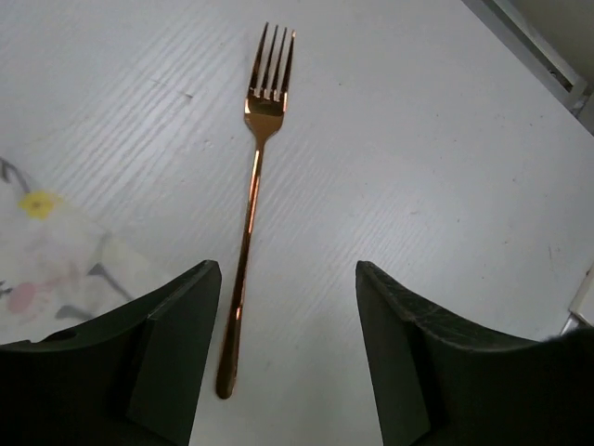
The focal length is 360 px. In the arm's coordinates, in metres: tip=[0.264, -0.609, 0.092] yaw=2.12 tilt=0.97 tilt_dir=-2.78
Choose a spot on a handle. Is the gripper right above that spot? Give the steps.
Handle: at (229, 353)
Spot straight below the gripper: (261, 262)
Offset right in the image ~ -0.018 m
Offset up in the image ~ -0.051 m
Image right, in the arm's axes = (cos(yaw), sin(yaw)) = (cos(2.12), sin(2.12)) = (-0.522, 0.853)
Image up, in the arm's axes = (-sin(yaw), cos(yaw)) = (-0.853, -0.522)
Move = offset right * image right + offset up * image up = -0.018 * (-0.522, 0.853) + (-0.051) * (-0.853, -0.522) = (0.053, 0.011) m
Goal = tip + move = (0.264, -0.609) + (0.053, 0.011) = (0.317, -0.598) m
Distance to move = sqrt(0.053**2 + 0.011**2) = 0.054 m
Lined up (within 0.02 m)? 0.054 >= 0.02, so no
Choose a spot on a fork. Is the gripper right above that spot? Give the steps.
Fork: at (264, 99)
Spot straight below the gripper: (261, 262)
Offset right in the image ~ 0.001 m
Offset up in the image ~ 0.093 m
Image right, in the arm's axes = (cos(yaw), sin(yaw)) = (cos(2.12), sin(2.12)) = (-0.522, 0.853)
Image up, in the arm's axes = (-sin(yaw), cos(yaw)) = (-0.853, -0.522)
Move = offset right * image right + offset up * image up = 0.001 * (-0.522, 0.853) + 0.093 * (-0.853, -0.522) = (-0.080, -0.048) m
Goal = tip + move = (0.264, -0.609) + (-0.080, -0.048) = (0.184, -0.657) m
Distance to move = sqrt((-0.080)**2 + (-0.048)**2) = 0.093 m
Lined up (within 0.02 m)? 0.093 >= 0.02, so no
